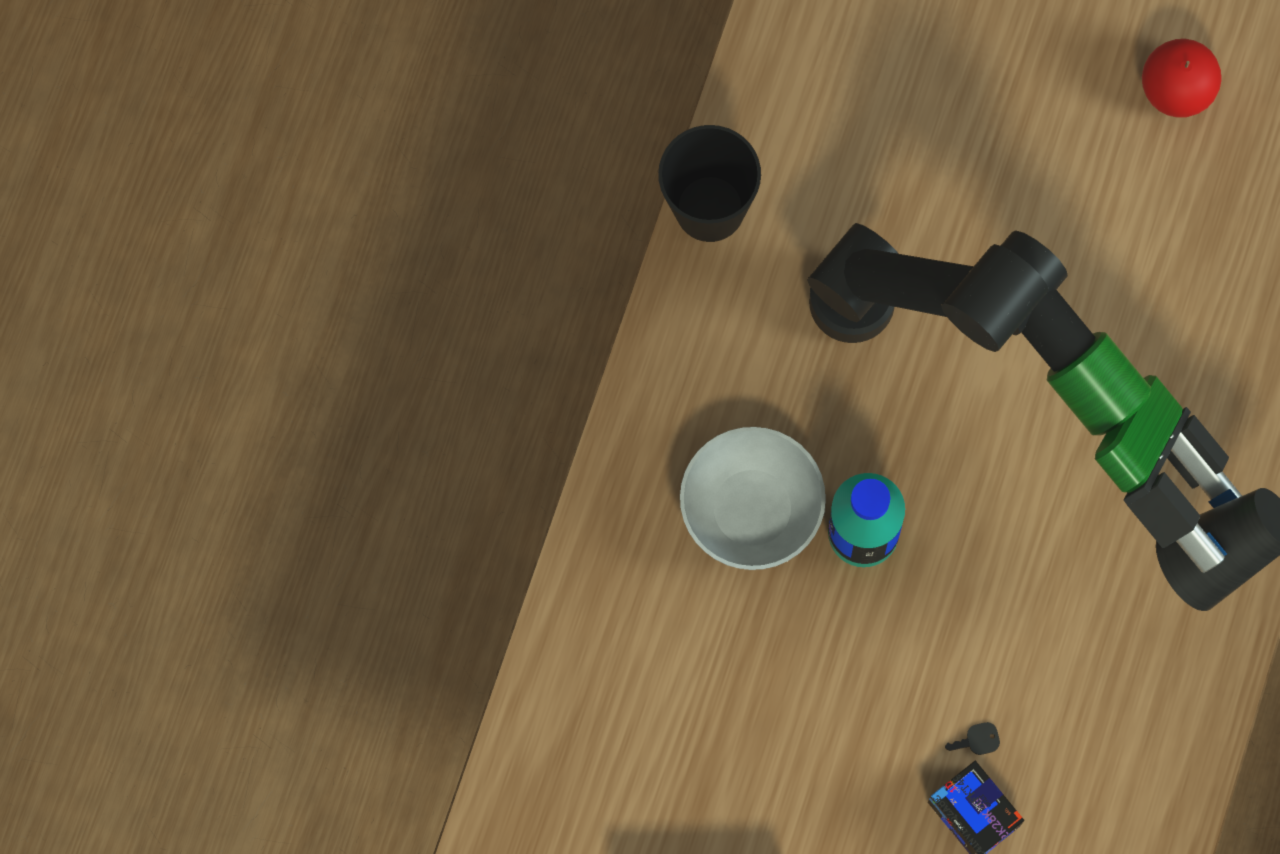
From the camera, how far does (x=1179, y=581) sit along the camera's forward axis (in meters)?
2.586

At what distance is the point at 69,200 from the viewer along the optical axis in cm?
350.8

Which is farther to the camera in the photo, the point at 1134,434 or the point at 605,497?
the point at 605,497

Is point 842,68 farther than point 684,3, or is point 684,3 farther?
point 684,3

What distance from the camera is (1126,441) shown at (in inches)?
99.69

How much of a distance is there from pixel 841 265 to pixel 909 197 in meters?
0.160

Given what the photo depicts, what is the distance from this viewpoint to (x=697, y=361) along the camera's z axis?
279.4 centimetres

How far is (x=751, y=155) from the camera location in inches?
107.77

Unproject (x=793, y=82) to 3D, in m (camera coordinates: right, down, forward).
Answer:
(0.128, -0.287, 2.846)

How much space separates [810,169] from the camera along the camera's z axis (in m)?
2.829

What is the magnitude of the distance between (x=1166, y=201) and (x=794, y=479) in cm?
38.9

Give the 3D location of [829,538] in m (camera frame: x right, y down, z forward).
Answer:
(0.153, 0.090, 2.750)

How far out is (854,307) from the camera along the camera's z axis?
2688mm

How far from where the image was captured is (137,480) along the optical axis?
3.440 metres

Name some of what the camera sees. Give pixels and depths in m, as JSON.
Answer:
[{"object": "bowl", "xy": [752, 498], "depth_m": 2.764}]

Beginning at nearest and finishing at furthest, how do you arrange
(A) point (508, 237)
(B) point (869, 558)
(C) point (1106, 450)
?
(C) point (1106, 450) → (B) point (869, 558) → (A) point (508, 237)

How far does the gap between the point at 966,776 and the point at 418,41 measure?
3.942ft

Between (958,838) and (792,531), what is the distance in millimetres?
278
